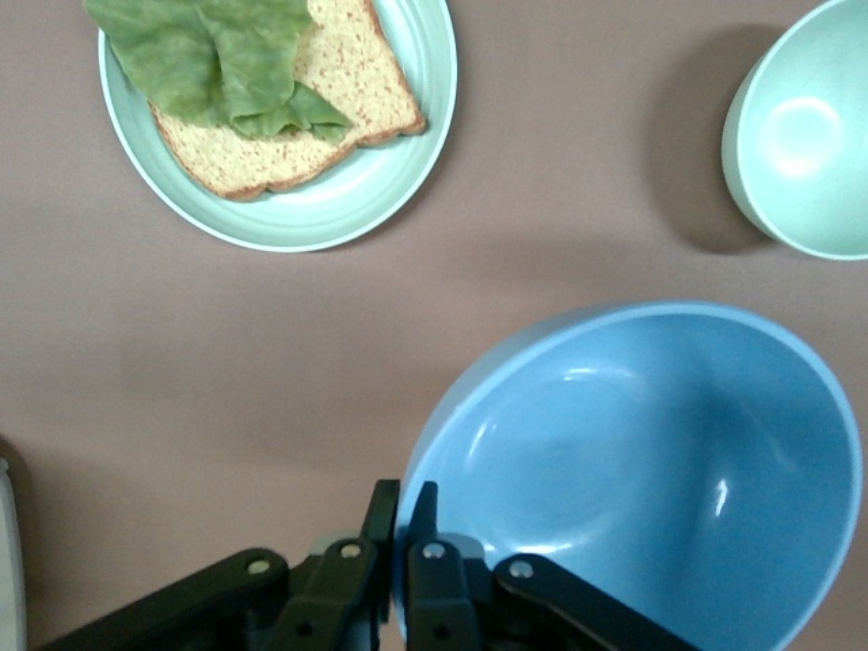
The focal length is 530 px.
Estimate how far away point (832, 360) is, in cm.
35.4
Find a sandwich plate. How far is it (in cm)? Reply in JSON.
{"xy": [362, 190], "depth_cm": 32.2}
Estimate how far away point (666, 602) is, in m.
0.183
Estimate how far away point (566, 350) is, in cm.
17.4
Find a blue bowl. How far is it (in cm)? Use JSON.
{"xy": [665, 448], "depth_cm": 18.9}
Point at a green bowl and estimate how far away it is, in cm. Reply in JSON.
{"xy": [796, 121], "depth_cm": 31.5}
